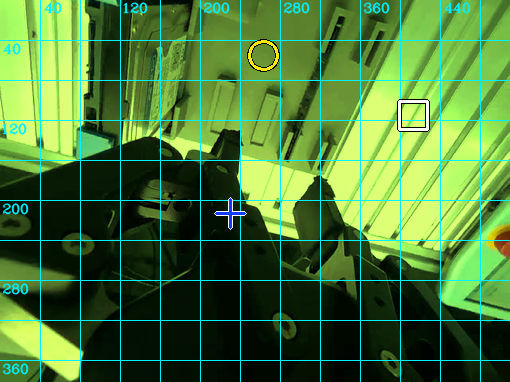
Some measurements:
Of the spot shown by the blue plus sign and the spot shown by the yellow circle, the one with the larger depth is the spot shown by the yellow circle.
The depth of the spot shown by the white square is 12.4 in.
